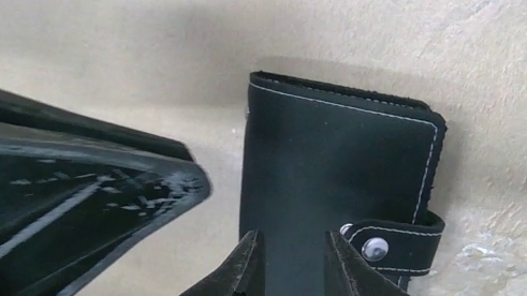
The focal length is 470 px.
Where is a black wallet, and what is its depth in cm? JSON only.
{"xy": [341, 142], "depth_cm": 17.0}
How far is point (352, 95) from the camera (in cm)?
17.7
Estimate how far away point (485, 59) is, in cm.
15.7
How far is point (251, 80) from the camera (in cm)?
18.3
